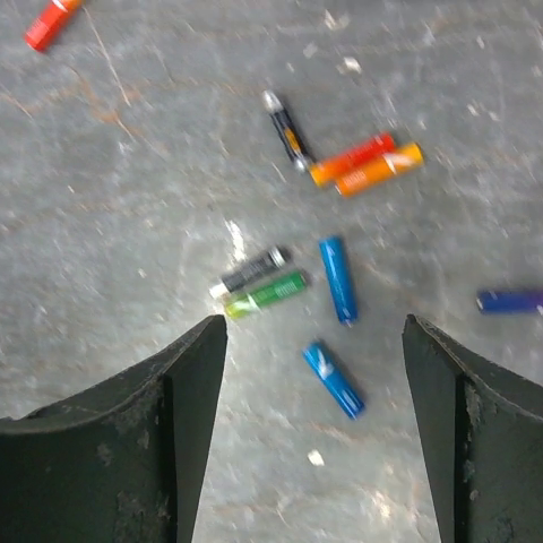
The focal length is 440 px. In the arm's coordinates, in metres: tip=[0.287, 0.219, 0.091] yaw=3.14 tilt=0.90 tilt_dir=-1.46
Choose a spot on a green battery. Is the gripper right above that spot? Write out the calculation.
Green battery: at (249, 302)
Going straight down, the gripper lands at: (334, 310)
Offset right in the picture ≈ -0.043 m
Offset up in the picture ≈ 0.004 m
Picture right, in the arm's axes = (cos(yaw), sin(yaw)) = (cos(3.14), sin(3.14)) = (-1.000, 0.002)
Picture up, in the arm's axes = (-sin(yaw), cos(yaw)) = (-0.002, -1.000)
Move = offset right * picture right + offset up * picture up = -0.043 * (-1.000, 0.002) + 0.004 * (-0.002, -1.000) = (0.043, -0.004) m
Target = tip + move = (0.287, 0.219) + (0.043, -0.004) = (0.330, 0.215) m
Distance to move = sqrt(0.043^2 + (-0.004)^2) = 0.043 m
Lined up (within 0.02 m)? 0.043 >= 0.02, so no
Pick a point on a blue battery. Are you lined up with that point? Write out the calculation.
Blue battery: at (317, 355)
Going straight down, the gripper lands at: (334, 310)
Offset right in the picture ≈ -0.008 m
Offset up in the picture ≈ -0.022 m
Picture right, in the arm's axes = (cos(yaw), sin(yaw)) = (cos(3.14), sin(3.14)) = (-1.000, 0.002)
Picture up, in the arm's axes = (-sin(yaw), cos(yaw)) = (-0.002, -1.000)
Move = offset right * picture right + offset up * picture up = -0.008 * (-1.000, 0.002) + (-0.022) * (-0.002, -1.000) = (0.008, 0.022) m
Target = tip + move = (0.287, 0.219) + (0.008, 0.022) = (0.295, 0.241) m
Distance to move = sqrt(0.008^2 + 0.022^2) = 0.023 m
Lined up (within 0.02 m)? 0.023 >= 0.02, so no
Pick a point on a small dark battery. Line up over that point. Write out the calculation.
Small dark battery: at (294, 146)
Going straight down, the gripper lands at: (334, 310)
Offset right in the picture ≈ -0.018 m
Offset up in the picture ≈ 0.082 m
Picture right, in the arm's axes = (cos(yaw), sin(yaw)) = (cos(3.14), sin(3.14)) = (-1.000, 0.002)
Picture up, in the arm's axes = (-sin(yaw), cos(yaw)) = (-0.002, -1.000)
Move = offset right * picture right + offset up * picture up = -0.018 * (-1.000, 0.002) + 0.082 * (-0.002, -1.000) = (0.018, -0.082) m
Target = tip + move = (0.287, 0.219) + (0.018, -0.082) = (0.305, 0.137) m
Distance to move = sqrt(0.018^2 + (-0.082)^2) = 0.084 m
Lined up already (within 0.02 m)? 0.084 >= 0.02, so no
